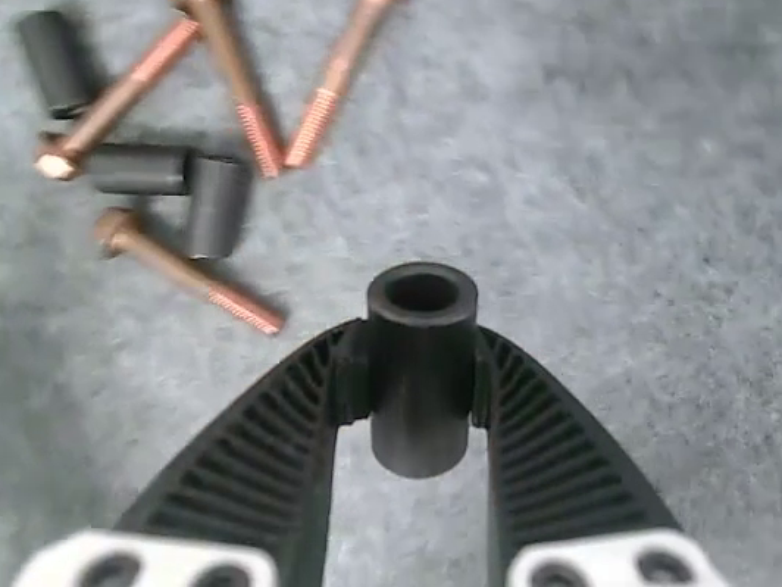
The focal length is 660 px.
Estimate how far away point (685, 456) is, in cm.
23.4
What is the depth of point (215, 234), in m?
0.230
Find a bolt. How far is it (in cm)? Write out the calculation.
Pixel: (118, 233)
Edge pixels: (99, 220), (245, 321)
Apparent size = sqrt((245 - 99)^2 + (321 - 220)^2) = 178 px
True size ≈ 6.1 cm
Depth = focal length * true size / apparent size = 660 * 6.1 / 178 = 22.6 cm
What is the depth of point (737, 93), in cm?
22.1
